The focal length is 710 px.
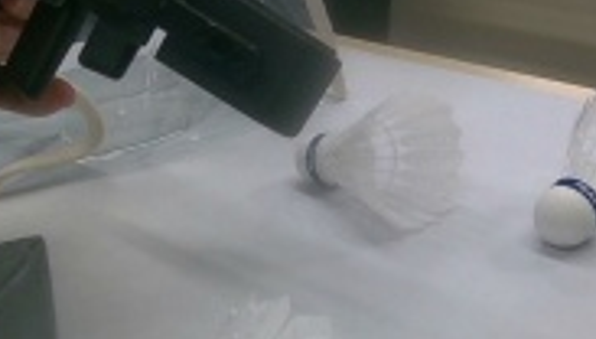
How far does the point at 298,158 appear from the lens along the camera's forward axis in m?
0.360

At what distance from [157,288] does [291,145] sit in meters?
0.155

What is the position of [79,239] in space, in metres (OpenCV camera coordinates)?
(-0.095, 0.031, 0.311)

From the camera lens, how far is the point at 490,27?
1.650 m

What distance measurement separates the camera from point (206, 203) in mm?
343

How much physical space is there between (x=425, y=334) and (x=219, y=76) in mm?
125

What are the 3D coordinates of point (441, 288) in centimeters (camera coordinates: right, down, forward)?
(5.5, 4.6, 26.7)

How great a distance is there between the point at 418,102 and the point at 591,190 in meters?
0.084

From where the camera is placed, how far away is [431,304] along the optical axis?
258mm

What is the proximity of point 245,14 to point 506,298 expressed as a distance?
155 millimetres

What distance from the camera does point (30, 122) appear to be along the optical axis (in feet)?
1.423

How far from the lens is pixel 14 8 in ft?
0.676

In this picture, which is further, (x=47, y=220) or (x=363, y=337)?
(x=47, y=220)

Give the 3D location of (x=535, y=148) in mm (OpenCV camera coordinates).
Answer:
(135, -12, 398)

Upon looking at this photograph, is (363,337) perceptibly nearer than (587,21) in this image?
Yes

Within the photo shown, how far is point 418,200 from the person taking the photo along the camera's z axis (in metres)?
0.328

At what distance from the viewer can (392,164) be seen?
1.057ft

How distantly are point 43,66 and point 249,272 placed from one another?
12.4 cm

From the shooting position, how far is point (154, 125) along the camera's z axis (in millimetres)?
436

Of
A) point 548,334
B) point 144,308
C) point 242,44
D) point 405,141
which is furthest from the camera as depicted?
point 405,141

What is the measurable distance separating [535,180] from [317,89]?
22.3 cm

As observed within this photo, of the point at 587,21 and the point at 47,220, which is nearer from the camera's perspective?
the point at 47,220

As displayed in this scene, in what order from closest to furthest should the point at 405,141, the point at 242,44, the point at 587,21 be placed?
the point at 242,44
the point at 405,141
the point at 587,21
